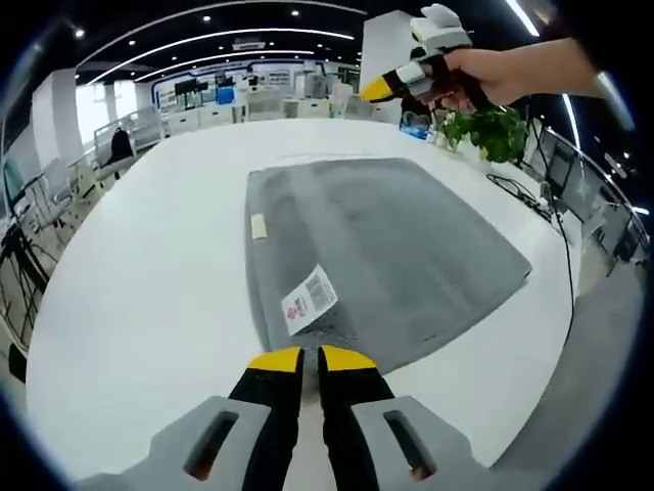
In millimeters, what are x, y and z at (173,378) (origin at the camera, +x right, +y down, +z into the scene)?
(-105, 94, 108)

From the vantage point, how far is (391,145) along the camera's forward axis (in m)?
0.62

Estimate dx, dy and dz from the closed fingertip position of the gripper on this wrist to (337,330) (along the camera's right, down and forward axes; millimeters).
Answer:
(16, 11, 30)

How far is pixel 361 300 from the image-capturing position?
178mm

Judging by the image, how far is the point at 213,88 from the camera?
389.4cm

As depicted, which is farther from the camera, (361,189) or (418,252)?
(361,189)

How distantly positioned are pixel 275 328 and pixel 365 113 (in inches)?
120.18

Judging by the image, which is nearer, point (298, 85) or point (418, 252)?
point (418, 252)

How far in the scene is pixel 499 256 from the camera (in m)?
0.24

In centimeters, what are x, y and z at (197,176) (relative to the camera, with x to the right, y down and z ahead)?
(-23.6, -14.0, 35.8)

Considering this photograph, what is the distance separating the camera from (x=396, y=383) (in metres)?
0.12

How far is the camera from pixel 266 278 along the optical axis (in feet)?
0.62

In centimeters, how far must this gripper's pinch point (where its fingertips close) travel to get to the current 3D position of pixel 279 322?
4.2

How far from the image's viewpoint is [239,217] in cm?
25.7

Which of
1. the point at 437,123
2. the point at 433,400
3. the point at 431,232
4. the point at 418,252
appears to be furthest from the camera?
the point at 437,123

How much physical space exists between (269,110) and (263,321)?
8.896 feet

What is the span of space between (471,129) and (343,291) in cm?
80.6

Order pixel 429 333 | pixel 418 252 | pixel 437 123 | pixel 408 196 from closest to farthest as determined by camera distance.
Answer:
pixel 429 333
pixel 418 252
pixel 408 196
pixel 437 123

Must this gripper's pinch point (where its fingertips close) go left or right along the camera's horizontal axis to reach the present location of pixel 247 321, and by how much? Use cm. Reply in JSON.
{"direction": "left", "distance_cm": 5.3}

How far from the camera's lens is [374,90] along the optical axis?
22.6 centimetres

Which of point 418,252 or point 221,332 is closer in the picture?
point 221,332

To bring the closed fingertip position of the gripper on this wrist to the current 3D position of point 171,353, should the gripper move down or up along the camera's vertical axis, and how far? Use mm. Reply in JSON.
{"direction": "down", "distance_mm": 30}

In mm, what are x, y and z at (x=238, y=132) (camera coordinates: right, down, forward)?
(-290, -418, 663)

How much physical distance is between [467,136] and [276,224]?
81.0 cm

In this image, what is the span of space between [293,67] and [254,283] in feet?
22.46

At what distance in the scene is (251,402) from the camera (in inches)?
2.36

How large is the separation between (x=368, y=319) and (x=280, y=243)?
4.61 inches
